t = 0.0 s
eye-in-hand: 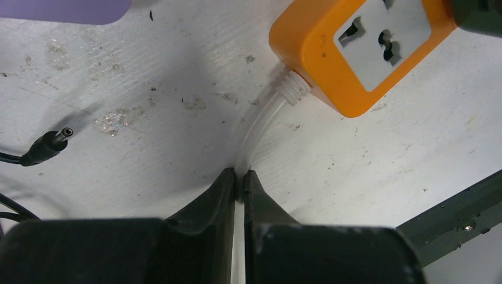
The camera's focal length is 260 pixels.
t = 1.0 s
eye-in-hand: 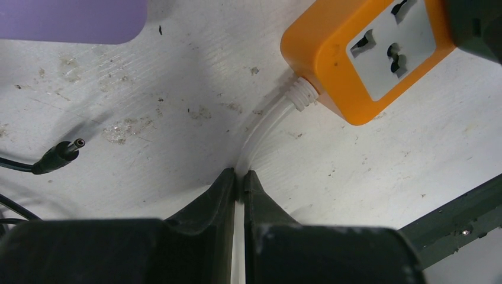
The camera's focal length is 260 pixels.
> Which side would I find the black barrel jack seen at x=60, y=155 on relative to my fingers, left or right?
Left
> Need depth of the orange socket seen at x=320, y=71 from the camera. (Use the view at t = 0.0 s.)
About 9.6 cm
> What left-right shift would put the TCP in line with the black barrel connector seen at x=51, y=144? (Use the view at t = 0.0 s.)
Left 6.7 cm
